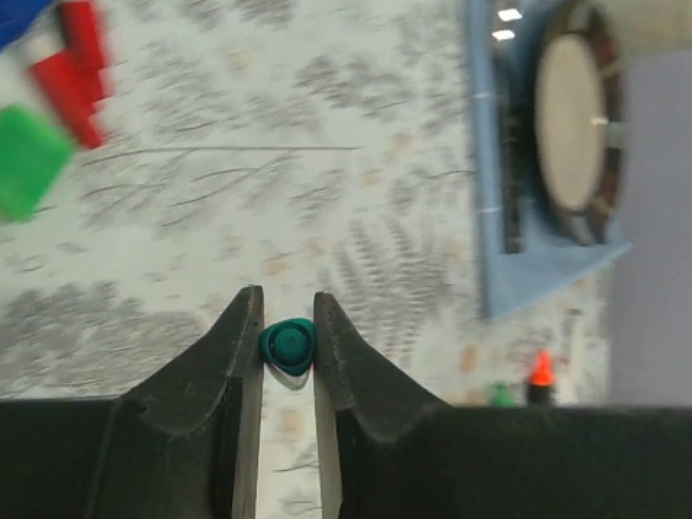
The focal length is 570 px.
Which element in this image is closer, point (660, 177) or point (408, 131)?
point (408, 131)

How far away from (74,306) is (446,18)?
0.310 meters

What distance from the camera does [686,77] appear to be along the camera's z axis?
0.683 metres

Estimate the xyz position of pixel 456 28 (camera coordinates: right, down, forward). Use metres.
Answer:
(0.076, -0.161, 0.397)

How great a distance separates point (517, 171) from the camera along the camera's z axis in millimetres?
451

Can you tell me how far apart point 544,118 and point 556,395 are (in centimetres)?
25.1

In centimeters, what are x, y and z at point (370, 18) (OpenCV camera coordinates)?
(1.4, -13.9, 32.4)

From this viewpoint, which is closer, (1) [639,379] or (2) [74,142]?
(2) [74,142]

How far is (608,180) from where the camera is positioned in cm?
58.9

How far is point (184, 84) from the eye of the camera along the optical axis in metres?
0.230

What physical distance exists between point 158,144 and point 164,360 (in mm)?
88

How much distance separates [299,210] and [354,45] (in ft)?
0.336

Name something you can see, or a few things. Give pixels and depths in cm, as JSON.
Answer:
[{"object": "small green cap", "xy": [287, 347], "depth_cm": 12.3}, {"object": "floral table", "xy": [277, 144], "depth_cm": 27.2}]

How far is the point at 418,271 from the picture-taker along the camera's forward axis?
0.371 meters

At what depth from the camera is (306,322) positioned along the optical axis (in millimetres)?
125

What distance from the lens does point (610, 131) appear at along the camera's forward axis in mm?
593

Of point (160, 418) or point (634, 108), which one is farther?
point (634, 108)

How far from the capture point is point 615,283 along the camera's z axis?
0.706 metres
